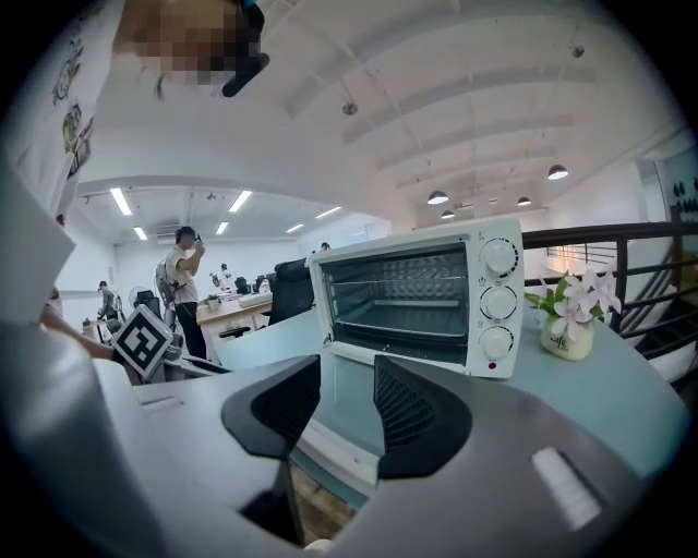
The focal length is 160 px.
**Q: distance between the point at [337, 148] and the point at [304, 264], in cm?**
Roughly 299.0 centimetres.

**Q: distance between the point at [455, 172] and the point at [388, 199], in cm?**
Roughly 204.2 centimetres.

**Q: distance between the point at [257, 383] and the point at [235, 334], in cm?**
Roughly 130.3 centimetres.

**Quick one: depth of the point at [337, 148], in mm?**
2910 millimetres, roughly.

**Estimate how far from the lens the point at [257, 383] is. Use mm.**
Somewhere near 57 millimetres.

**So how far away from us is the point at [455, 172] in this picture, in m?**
I'd say 3.559 metres.

